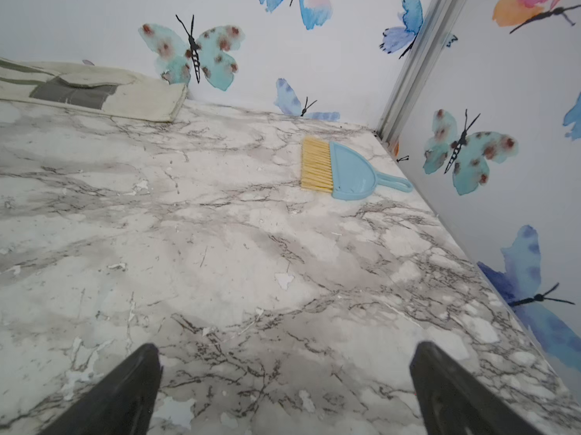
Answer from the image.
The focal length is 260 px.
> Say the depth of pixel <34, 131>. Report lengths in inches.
10.6 in
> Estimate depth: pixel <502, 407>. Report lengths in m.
0.069 m
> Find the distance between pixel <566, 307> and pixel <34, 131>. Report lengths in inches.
22.7 in
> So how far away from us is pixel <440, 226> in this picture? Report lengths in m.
0.323 m
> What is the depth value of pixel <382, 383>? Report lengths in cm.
18.0 cm
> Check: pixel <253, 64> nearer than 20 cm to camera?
no
